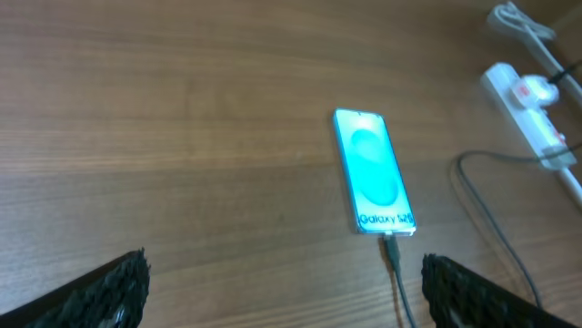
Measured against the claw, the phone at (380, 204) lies right.
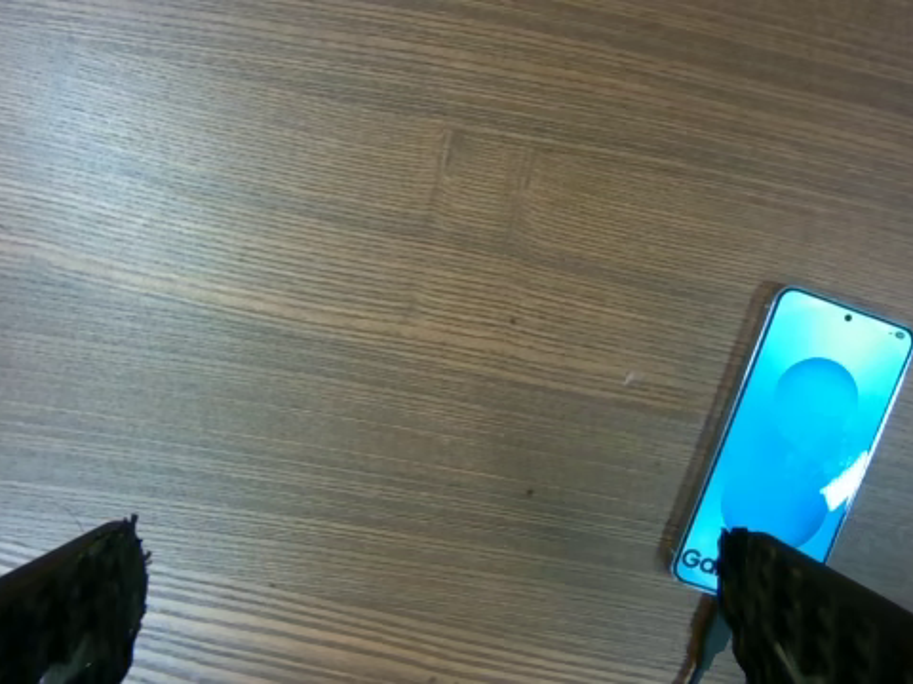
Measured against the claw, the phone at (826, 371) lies right.
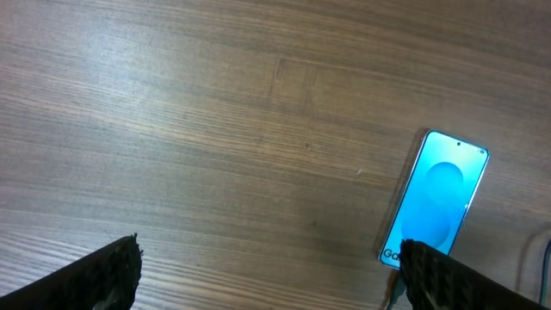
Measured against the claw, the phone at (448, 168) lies right.
